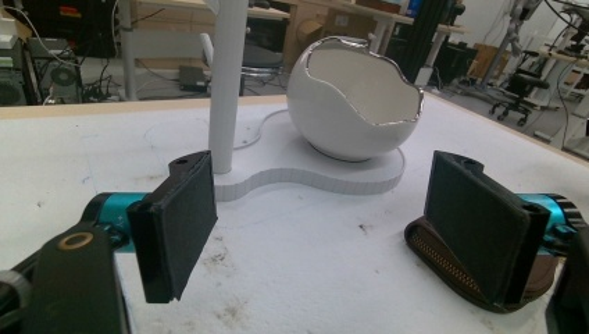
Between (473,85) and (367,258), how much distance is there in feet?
13.84

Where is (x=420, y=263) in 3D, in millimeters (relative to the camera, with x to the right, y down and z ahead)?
(95, 73, 227)

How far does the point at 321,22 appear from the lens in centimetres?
256.4

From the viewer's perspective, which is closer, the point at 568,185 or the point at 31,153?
the point at 31,153

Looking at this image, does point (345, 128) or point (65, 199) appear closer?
point (65, 199)

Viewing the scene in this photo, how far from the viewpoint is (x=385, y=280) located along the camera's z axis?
0.21 m

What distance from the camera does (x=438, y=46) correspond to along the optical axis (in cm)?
288.3

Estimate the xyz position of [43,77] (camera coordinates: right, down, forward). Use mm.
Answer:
(-1054, -377, 1255)

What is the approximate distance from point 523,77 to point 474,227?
4168 mm

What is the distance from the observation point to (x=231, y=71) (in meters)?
0.21

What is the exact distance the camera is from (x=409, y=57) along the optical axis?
57.01 inches

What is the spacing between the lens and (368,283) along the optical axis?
203 millimetres

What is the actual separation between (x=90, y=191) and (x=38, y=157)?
0.07 m

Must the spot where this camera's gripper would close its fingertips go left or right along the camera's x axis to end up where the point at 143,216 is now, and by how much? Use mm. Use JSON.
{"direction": "left", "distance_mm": 43}

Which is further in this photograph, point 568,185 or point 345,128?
point 568,185

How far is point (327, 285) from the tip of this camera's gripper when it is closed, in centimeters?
10.6

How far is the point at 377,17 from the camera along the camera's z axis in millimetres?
2179

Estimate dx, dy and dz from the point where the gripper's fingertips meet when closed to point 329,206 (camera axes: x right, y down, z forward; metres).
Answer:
(0.021, 0.027, 0.150)

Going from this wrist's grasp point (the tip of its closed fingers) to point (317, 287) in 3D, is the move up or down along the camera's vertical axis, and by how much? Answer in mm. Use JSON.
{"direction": "down", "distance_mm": 69}

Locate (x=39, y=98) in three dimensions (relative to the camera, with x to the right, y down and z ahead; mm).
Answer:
(-1058, -286, 1240)

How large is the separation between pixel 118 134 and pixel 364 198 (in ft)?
0.81

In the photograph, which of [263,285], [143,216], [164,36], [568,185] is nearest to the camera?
[143,216]

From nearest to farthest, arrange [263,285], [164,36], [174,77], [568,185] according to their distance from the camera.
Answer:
1. [263,285]
2. [568,185]
3. [164,36]
4. [174,77]

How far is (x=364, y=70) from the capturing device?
34.0 cm

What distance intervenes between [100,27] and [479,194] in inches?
107.72

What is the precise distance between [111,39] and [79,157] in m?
2.48

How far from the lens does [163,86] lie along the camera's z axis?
2047 millimetres
